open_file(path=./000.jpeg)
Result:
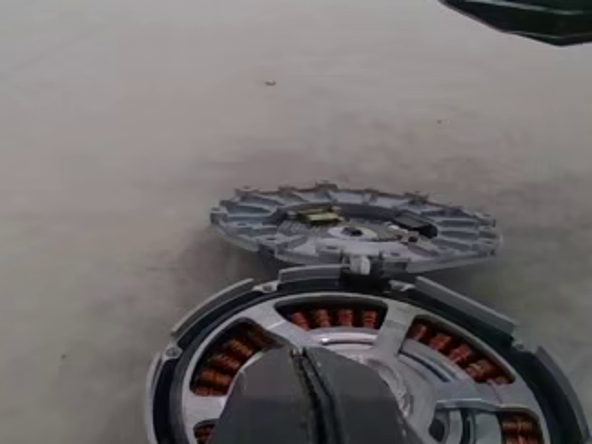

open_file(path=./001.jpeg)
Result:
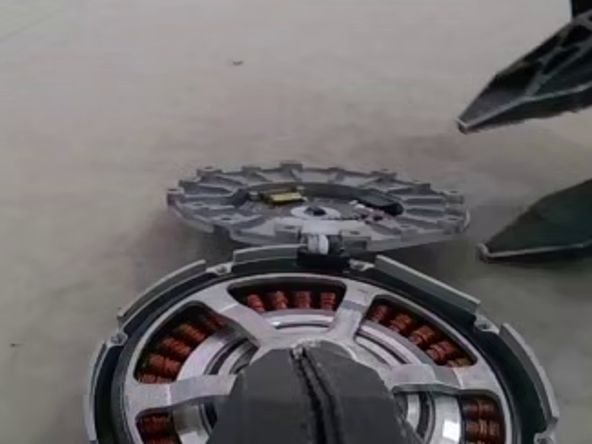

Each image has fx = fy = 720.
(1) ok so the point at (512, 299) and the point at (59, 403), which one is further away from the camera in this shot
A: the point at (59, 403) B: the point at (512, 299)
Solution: B
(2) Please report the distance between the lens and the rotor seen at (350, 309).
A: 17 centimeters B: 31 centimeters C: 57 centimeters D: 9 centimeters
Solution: A
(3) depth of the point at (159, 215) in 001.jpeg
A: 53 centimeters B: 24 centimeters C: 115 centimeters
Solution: B
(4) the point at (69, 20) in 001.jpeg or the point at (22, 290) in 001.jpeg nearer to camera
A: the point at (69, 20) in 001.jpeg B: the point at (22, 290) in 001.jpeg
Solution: B
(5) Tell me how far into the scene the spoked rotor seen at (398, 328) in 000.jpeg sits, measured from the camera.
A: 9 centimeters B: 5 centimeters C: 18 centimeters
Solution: C
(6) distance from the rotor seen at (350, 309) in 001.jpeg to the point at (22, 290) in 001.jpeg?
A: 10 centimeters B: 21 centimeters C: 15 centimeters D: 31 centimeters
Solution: A
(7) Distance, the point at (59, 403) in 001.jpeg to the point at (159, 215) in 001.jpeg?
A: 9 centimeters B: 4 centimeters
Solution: A
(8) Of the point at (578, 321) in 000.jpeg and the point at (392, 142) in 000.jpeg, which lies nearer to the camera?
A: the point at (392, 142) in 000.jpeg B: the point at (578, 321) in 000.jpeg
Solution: B
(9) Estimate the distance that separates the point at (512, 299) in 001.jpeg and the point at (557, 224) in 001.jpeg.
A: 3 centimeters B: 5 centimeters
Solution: A
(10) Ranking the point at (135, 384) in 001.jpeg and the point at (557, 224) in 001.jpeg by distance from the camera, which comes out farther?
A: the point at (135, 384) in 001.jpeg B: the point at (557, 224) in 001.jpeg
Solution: B
